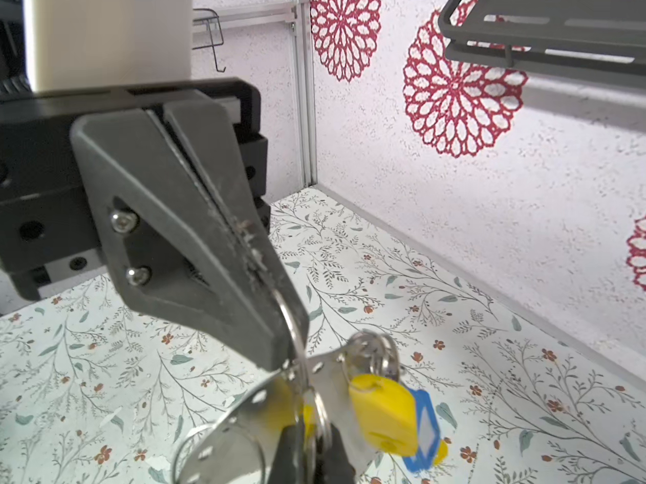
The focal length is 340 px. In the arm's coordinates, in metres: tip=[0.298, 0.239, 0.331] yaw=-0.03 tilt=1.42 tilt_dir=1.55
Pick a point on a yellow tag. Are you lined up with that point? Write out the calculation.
Yellow tag: pixel (382, 398)
Going straight down, the gripper lands at: (308, 447)
Offset right in the picture ≈ 0.023 m
Offset up in the picture ≈ 0.013 m
Picture right, in the arm's axes = (cos(yaw), sin(yaw)) = (cos(-0.03), sin(-0.03)) = (1.000, -0.030)
Picture up, in the arm's axes = (-sin(yaw), cos(yaw)) = (0.030, 1.000)
Move = offset right * picture right + offset up * picture up = 0.023 * (1.000, -0.030) + 0.013 * (0.030, 1.000) = (0.023, 0.012) m
Target = tip + move = (0.298, 0.239) + (0.023, 0.012) = (0.321, 0.251) m
Distance to move = sqrt(0.023^2 + 0.012^2) = 0.026 m
Lined up (within 0.02 m)? 0.026 >= 0.02, so no
